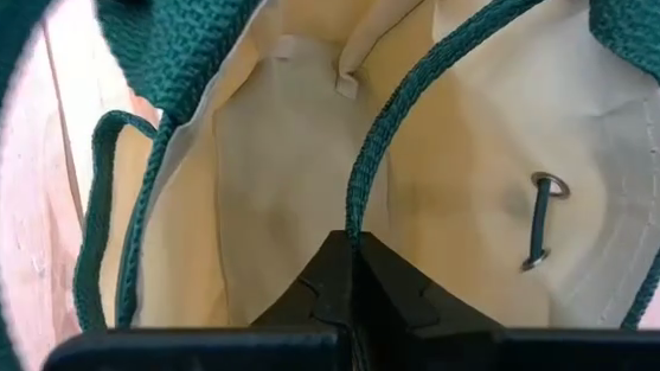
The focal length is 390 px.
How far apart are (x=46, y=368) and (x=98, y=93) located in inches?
7.33

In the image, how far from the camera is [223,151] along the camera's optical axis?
0.197 metres

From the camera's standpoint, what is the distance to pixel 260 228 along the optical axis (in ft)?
0.664

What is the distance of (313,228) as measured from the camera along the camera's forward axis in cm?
20.8

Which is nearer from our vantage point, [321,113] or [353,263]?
[353,263]

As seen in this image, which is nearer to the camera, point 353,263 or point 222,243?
point 353,263

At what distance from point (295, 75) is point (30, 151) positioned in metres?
0.137

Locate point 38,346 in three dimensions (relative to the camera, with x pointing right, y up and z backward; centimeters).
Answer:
(-14.2, -7.8, -18.1)

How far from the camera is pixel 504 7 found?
0.266ft

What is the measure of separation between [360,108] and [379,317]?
0.152 meters

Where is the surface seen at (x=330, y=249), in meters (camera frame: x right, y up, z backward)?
(0.000, -0.015, -0.092)

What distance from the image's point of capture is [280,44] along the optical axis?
0.201 metres

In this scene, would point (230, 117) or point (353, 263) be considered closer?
point (353, 263)

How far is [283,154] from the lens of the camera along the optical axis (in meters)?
0.205

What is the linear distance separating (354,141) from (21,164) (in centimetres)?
16.7

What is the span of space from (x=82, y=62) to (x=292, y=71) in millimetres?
105

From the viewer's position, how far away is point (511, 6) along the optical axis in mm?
81

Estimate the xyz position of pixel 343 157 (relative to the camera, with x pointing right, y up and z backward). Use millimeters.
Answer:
(7, 16, -212)

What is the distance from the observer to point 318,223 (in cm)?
20.9

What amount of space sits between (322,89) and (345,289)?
15.5cm

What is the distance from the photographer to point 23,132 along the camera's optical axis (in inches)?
7.06
